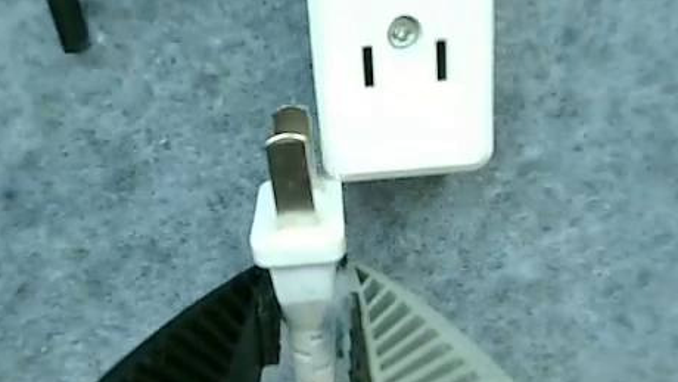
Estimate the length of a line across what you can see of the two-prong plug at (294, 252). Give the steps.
True size ≈ 1.6 cm
Edge pixels: (252, 252), (344, 252)
Apparent size = 344 - 252 = 92 px
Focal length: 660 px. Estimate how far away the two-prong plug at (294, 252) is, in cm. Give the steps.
Distance from the camera = focal length × true size / apparent size = 660 × 1.6 / 92 = 11.5 cm
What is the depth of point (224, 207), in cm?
14.1
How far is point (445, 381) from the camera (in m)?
0.096
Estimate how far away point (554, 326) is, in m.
0.149
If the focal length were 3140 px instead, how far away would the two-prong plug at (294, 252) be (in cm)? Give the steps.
Distance from the camera = focal length × true size / apparent size = 3140 × 1.6 / 92 = 54.6 cm
